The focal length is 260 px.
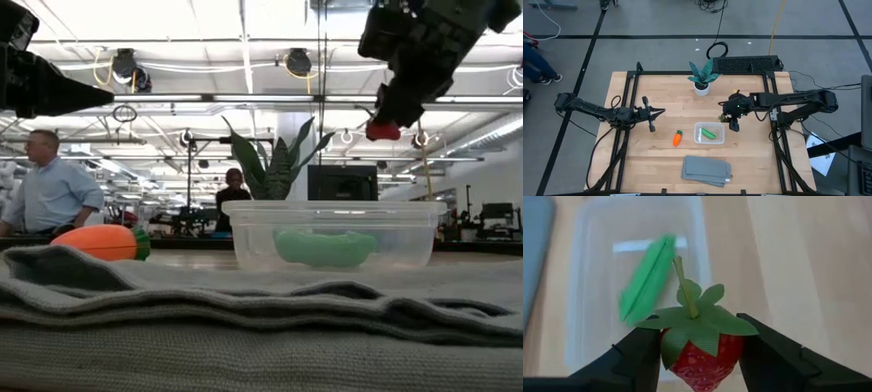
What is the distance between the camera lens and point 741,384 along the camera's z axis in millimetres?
226

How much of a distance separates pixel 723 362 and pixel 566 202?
0.951ft

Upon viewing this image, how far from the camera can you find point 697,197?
0.717 feet

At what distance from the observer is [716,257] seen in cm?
25.5

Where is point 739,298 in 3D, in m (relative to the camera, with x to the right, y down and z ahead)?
(0.038, 0.004, 0.244)

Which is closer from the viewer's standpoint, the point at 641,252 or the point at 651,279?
the point at 651,279

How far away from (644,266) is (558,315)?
0.108 meters

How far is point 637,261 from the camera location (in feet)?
0.857

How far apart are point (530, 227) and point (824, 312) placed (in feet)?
1.031

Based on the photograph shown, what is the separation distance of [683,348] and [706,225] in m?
0.202

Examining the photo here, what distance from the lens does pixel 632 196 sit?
0.747ft

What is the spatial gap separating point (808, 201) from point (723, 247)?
0.319 feet

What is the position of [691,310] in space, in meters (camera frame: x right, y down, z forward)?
(-0.002, 0.006, 0.095)

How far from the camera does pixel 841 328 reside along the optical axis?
0.759 feet

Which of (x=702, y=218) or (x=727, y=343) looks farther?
(x=702, y=218)

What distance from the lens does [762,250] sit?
0.254 meters

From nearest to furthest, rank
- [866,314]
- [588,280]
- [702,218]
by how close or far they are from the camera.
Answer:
[702,218] < [866,314] < [588,280]

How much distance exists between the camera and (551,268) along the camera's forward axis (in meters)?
0.267

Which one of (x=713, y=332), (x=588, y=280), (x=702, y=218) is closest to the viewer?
(x=713, y=332)

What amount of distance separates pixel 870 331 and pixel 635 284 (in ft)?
0.667

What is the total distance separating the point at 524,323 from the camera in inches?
9.92

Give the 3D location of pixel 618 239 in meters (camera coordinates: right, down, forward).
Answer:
(-0.085, -0.059, 0.269)
